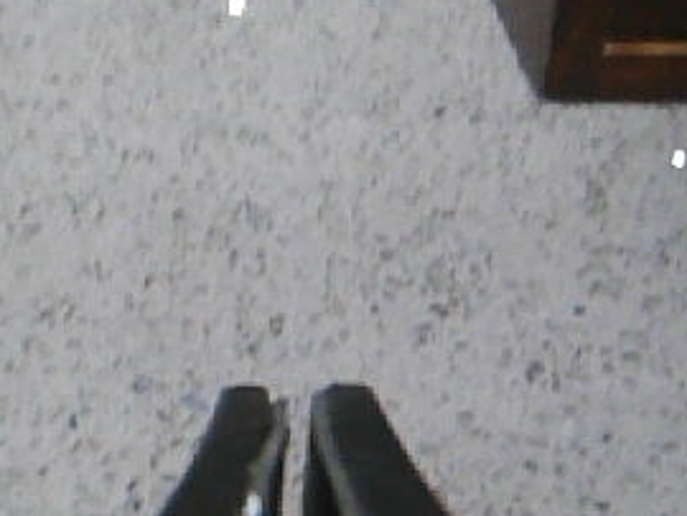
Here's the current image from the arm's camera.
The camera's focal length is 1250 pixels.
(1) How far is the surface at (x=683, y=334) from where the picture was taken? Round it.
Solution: 21 centimeters
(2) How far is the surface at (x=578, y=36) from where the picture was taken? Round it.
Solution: 25 centimeters
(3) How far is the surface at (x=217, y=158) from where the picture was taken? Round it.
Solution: 24 centimeters
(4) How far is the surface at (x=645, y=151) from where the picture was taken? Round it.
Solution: 25 centimeters
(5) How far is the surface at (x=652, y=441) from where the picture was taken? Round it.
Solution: 19 centimeters
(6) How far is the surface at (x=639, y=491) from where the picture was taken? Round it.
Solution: 18 centimeters
